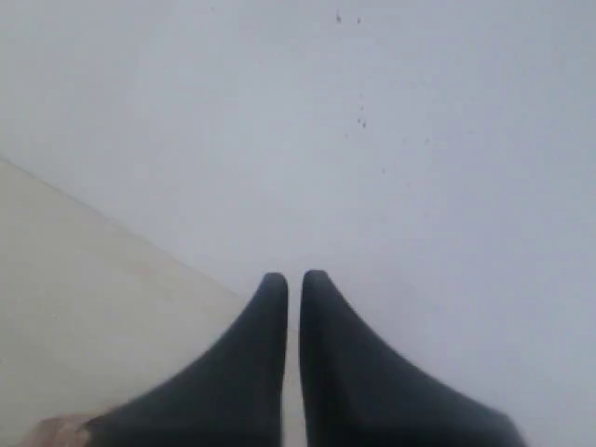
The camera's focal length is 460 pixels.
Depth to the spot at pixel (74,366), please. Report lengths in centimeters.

40.3 cm

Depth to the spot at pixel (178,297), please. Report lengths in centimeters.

59.8 cm

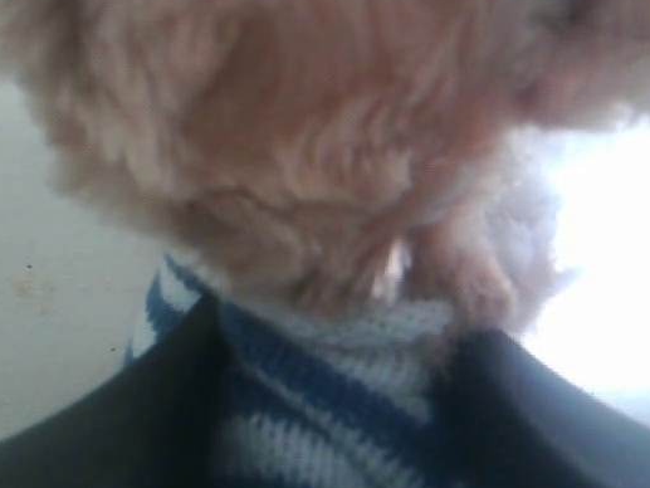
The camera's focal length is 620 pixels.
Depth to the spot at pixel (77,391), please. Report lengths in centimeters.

24.3 cm

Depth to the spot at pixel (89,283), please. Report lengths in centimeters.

26.2 cm

